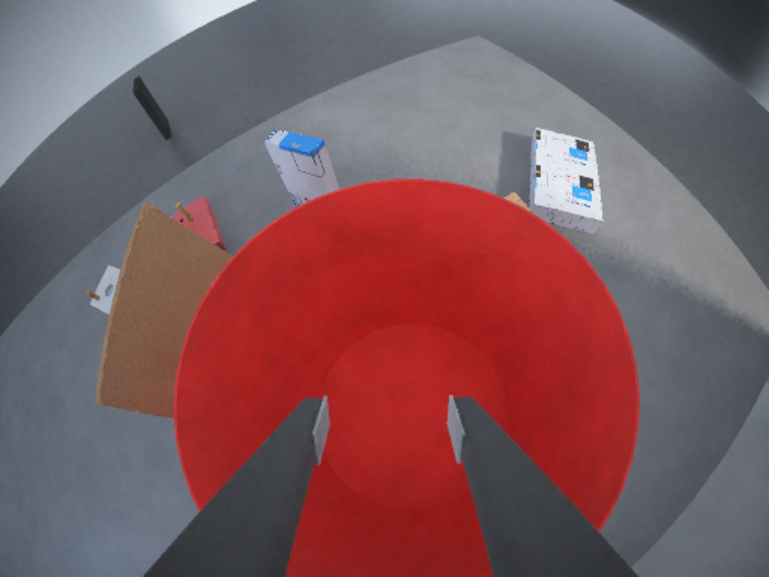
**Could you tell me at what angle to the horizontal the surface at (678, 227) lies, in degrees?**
0°

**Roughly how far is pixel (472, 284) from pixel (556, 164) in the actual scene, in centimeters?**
23.0 cm

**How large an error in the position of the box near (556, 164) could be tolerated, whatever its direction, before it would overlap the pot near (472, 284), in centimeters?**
15.2 cm

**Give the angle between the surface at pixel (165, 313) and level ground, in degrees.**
71°

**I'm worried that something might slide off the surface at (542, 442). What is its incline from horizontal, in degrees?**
78°

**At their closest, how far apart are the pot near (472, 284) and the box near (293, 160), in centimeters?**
10.8 cm

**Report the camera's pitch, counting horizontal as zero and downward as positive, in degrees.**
65°

